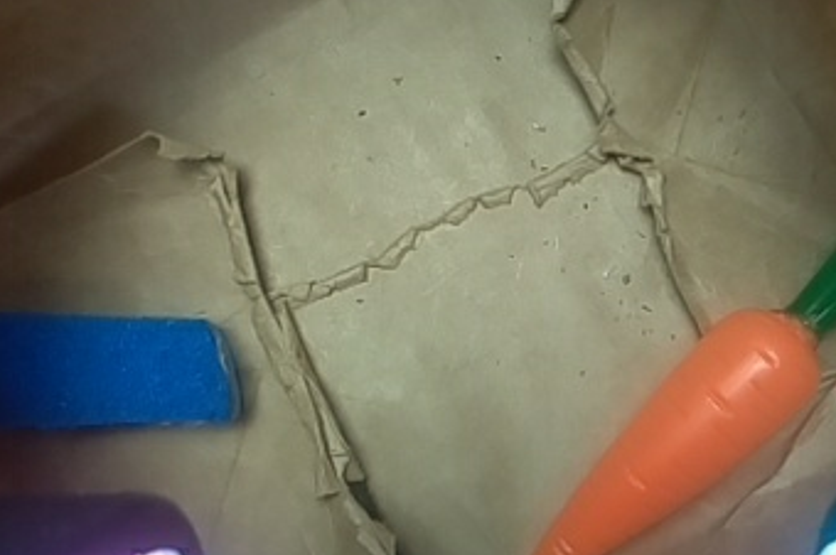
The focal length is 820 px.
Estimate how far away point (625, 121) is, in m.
0.230
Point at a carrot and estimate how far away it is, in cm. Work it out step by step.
Location: (684, 450)
Opposite edges: (671, 374), (751, 454)
Size in the image = √((751 - 671)² + (454 - 374)²) = 113 px
True size ≈ 2.8 cm
Depth = focal length · true size / size in the image = 820 · 2.8 / 113 = 20.3 cm
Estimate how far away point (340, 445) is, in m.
0.216
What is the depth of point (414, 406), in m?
0.223
